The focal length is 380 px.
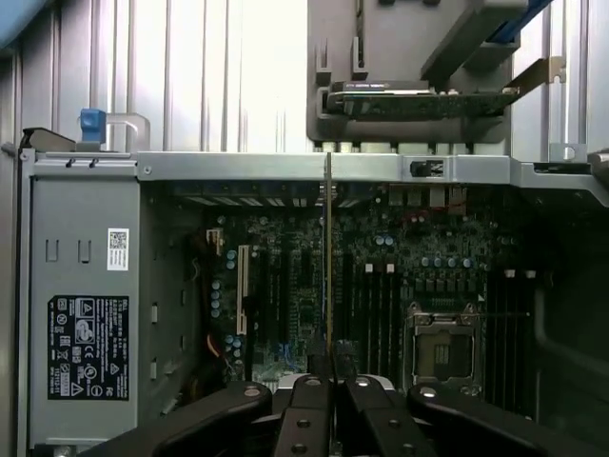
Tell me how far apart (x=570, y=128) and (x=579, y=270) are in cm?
16.8

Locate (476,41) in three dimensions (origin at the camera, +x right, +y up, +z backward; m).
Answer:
(0.140, 0.155, -0.300)

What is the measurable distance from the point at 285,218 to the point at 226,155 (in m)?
0.157

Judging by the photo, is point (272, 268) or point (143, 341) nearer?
point (143, 341)

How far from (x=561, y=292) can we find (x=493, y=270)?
5.9 centimetres

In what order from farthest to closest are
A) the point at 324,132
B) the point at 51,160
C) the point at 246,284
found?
the point at 324,132 > the point at 246,284 > the point at 51,160

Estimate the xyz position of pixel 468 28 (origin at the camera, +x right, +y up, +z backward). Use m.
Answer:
(0.125, 0.156, -0.281)

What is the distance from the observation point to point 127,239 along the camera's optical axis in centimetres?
22.8

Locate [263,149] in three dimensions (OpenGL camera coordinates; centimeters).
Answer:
(-4.2, 8.7, -39.0)

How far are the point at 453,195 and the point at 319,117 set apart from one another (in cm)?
14.3

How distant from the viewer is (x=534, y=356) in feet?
1.209

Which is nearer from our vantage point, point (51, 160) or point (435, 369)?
point (51, 160)

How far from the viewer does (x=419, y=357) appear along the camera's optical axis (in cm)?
36.9

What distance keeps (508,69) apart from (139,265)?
401 mm

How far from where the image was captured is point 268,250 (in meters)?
0.372

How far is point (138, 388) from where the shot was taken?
0.230 meters

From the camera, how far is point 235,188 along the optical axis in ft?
0.858

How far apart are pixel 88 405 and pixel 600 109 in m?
0.532

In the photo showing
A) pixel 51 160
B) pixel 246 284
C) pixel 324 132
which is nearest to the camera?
pixel 51 160

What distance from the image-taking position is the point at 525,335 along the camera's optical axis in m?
0.370

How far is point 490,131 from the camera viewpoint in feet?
1.278

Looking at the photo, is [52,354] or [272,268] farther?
[272,268]

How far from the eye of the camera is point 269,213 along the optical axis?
1.224 ft
